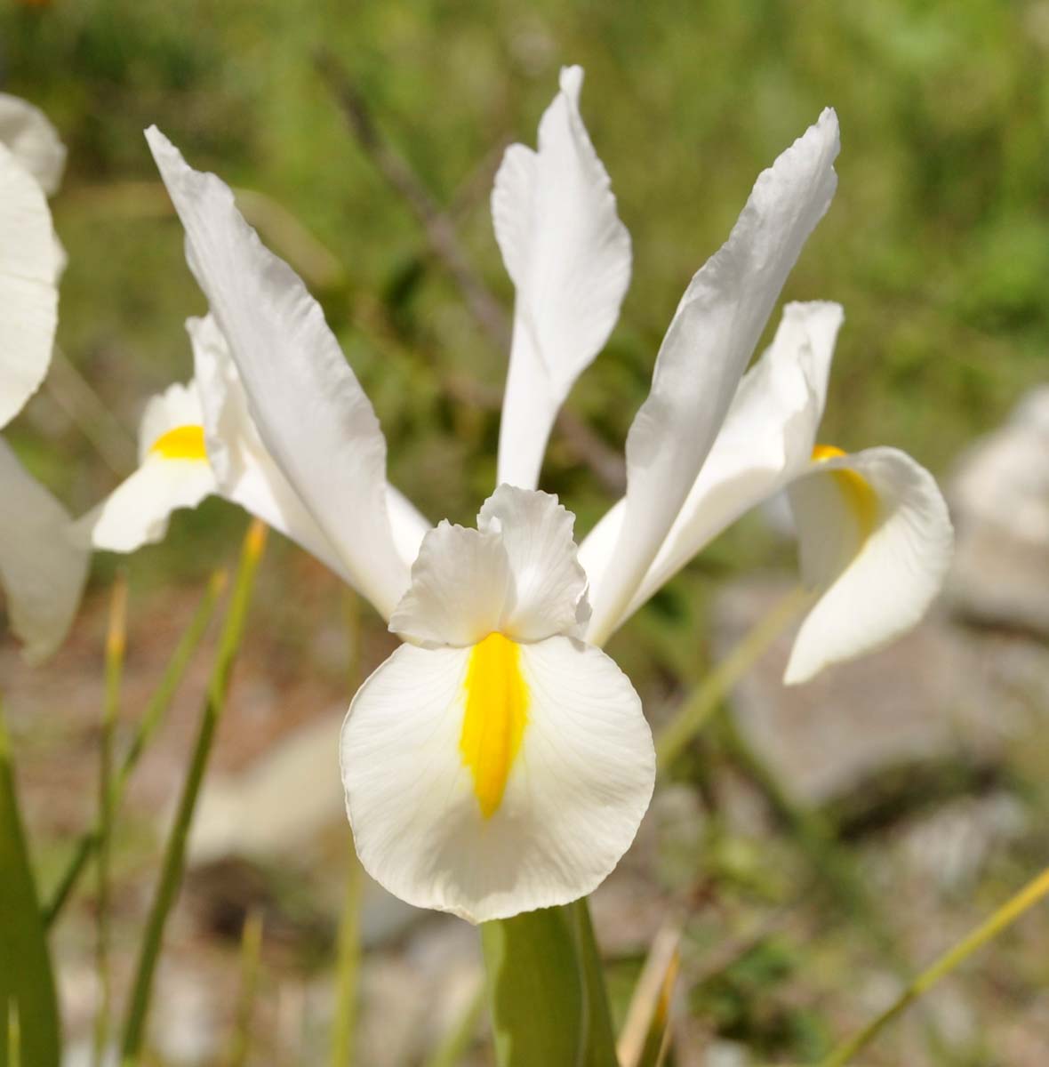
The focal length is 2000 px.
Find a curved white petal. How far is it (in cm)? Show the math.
Position in the image: (712, 357)
Edge pixels: (588, 638), (823, 113)
Size in the image = √((823 - 588)² + (638 - 113)²) = 575 px
Physical size ≈ 5.7 cm
Depth = focal length × physical size / size in the image = 2000 × 5.7 / 575 = 19.8 cm
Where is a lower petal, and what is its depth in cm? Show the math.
Position in the image: (495, 774)
Edge pixels: (346, 801), (651, 746)
Size in the image = √((651 - 346)² + (801 - 746)²) = 310 px
Physical size ≈ 2.9 cm
Depth = focal length × physical size / size in the image = 2000 × 2.9 / 310 = 18.7 cm
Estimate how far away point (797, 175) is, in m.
0.19
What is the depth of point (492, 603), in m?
0.19
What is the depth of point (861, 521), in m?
0.23
